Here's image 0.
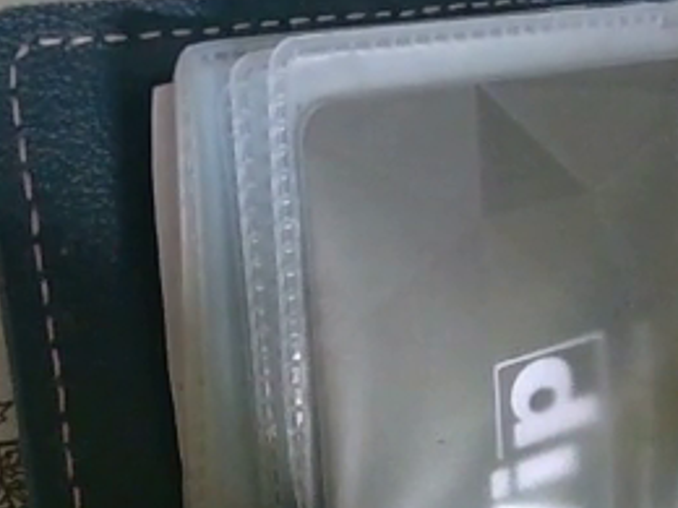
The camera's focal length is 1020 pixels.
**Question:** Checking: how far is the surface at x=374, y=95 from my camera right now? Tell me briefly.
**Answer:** About 9.4 centimeters.

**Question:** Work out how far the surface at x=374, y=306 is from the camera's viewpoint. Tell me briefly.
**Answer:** The surface at x=374, y=306 sits about 9.6 centimeters away.

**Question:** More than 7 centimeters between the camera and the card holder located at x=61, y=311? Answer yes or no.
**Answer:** yes

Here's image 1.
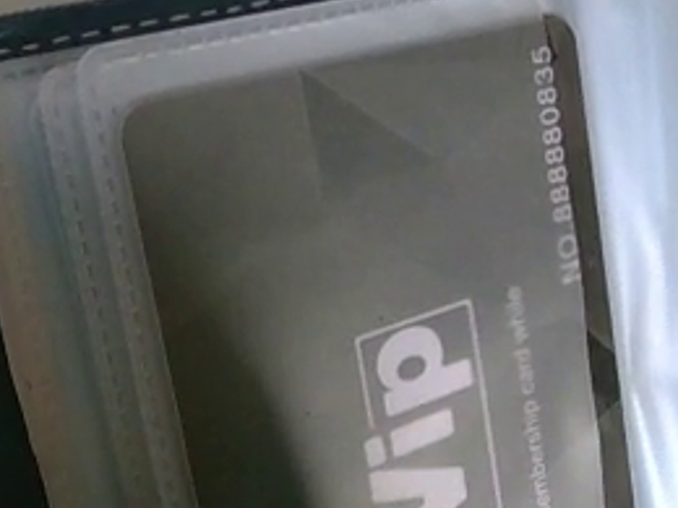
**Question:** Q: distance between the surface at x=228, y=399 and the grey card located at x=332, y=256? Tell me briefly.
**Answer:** 1.8 centimeters

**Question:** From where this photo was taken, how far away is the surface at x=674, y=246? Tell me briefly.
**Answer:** It's roughly 13.0 centimeters from the lens.

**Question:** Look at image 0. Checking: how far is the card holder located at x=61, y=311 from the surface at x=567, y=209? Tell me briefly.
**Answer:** I get 5.3 centimeters.

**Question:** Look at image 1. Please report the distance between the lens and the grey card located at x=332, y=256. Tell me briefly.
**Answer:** It's roughly 10.3 centimeters from the lens.

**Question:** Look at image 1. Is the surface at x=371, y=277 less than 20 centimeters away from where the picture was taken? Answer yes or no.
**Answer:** yes

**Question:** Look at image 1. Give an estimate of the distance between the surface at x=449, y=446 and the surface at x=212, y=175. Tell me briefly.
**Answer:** They're about 4.0 centimeters apart.

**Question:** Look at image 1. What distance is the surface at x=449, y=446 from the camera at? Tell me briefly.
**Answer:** Around 11.2 centimeters.

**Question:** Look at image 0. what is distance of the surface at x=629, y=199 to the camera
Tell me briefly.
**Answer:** Roughly 11.3 centimeters.

